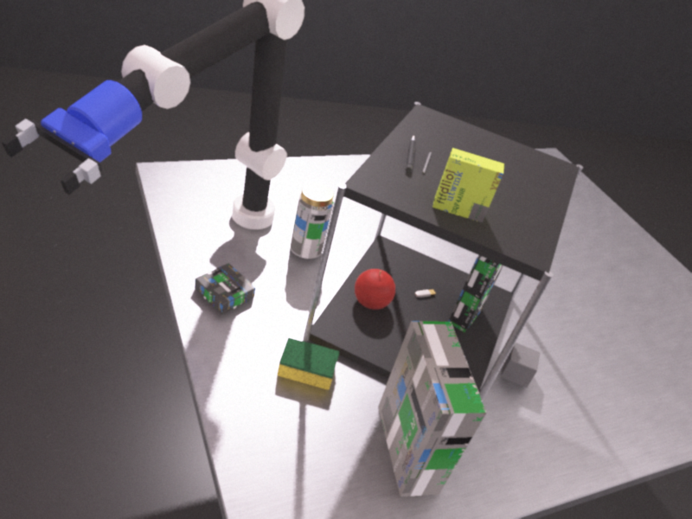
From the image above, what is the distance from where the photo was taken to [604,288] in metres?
1.398

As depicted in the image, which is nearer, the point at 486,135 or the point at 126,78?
the point at 126,78

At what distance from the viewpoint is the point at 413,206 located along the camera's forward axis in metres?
0.892

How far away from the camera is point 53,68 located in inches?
122.25

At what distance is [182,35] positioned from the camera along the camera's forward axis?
122.08 inches

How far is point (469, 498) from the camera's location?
0.930 meters

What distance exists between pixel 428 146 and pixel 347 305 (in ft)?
1.086

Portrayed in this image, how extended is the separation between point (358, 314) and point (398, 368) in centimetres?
23.1

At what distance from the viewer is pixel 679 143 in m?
4.044

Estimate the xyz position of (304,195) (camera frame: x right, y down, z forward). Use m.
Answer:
(-0.078, -0.120, 1.179)

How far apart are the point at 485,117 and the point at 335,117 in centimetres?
96.7

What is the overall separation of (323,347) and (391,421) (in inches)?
6.87

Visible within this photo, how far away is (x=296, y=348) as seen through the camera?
3.401 feet

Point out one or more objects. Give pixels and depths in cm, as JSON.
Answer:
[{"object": "block", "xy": [521, 365], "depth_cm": 109.6}]

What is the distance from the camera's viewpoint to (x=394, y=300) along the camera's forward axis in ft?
3.941

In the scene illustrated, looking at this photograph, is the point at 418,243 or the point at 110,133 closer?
the point at 110,133

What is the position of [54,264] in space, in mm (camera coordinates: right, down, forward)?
(-1002, 16, 2139)

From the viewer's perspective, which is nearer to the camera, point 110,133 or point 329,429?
point 110,133
